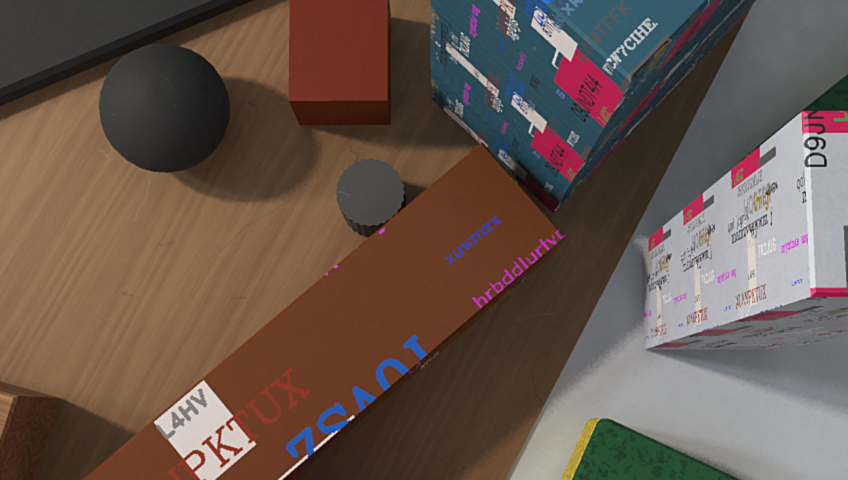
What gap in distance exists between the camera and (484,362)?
1.341 ft

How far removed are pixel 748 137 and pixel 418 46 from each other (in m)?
0.120

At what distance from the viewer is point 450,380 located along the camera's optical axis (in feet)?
1.338

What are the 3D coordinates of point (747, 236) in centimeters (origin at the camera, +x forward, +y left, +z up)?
(27.5, -7.4, 0.1)

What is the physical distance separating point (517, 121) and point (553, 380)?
101 millimetres

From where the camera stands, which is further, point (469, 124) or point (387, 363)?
point (469, 124)

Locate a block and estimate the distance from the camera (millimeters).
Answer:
(340, 62), 390 millimeters

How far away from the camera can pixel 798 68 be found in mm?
424

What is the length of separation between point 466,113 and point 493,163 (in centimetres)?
2.6

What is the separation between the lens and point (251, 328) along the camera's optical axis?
411 mm

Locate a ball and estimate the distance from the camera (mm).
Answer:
[164,108], 379 mm

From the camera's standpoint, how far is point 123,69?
385mm

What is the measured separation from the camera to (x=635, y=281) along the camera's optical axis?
0.414m

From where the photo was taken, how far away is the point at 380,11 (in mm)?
393

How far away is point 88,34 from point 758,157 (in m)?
0.248

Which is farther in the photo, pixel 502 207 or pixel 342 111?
pixel 342 111

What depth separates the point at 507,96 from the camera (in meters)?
0.339

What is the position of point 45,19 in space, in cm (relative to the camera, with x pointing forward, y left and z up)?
(41.6, 13.1, 7.7)
